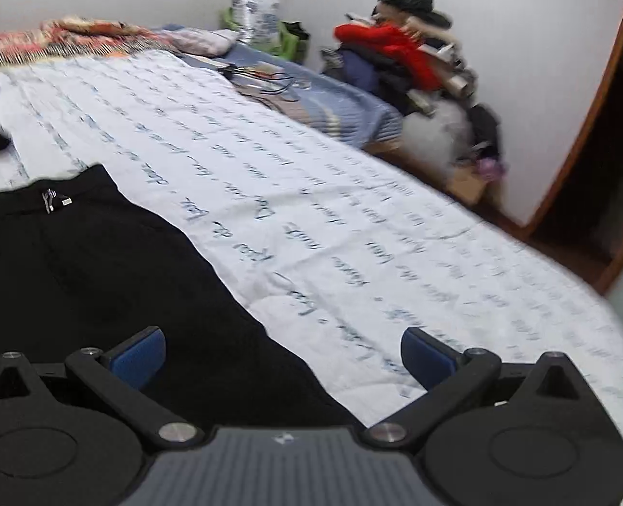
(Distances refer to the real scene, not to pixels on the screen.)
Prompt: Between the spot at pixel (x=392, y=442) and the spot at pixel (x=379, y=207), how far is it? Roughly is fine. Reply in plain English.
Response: ~420 mm

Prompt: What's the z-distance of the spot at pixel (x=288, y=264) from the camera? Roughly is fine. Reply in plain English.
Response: Close to 308 mm.

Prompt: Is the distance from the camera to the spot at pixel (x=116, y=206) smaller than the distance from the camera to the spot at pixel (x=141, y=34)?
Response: Yep.

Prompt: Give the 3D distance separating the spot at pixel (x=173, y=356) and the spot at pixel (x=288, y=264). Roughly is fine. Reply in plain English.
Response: Roughly 136 mm in a straight line.

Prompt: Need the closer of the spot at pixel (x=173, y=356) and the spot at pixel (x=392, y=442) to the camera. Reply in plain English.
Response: The spot at pixel (x=392, y=442).

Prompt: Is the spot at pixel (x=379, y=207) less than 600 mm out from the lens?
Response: Yep.

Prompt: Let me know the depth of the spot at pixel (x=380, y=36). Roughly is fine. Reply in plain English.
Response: About 1758 mm.

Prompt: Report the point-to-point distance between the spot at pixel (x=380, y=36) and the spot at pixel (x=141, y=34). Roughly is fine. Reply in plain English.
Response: The distance is about 1291 mm.

